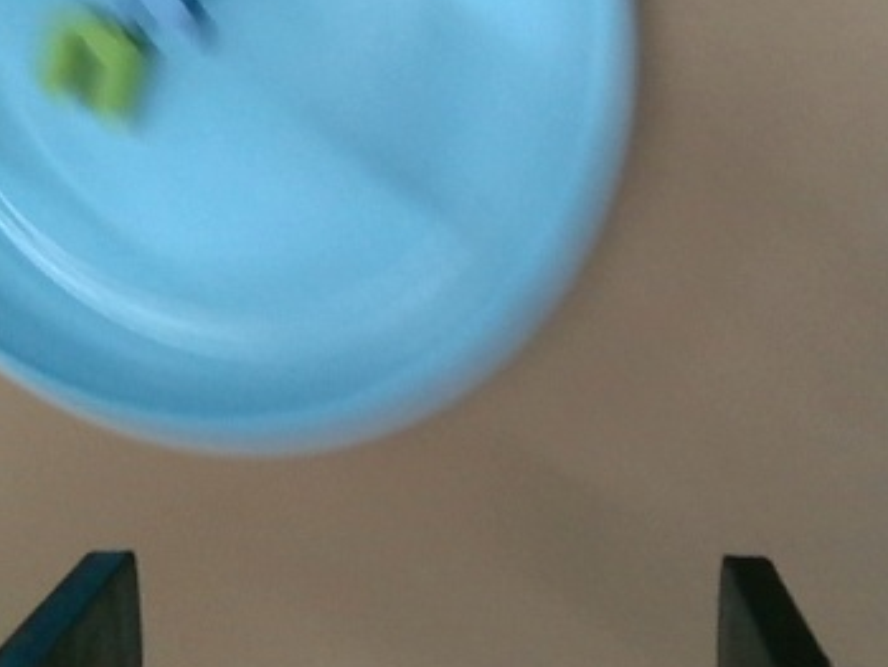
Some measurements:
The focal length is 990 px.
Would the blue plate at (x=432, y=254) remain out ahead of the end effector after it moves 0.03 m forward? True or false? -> True
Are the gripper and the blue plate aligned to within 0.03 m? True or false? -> False
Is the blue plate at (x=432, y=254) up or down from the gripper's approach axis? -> Up
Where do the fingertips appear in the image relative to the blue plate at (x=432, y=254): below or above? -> Below
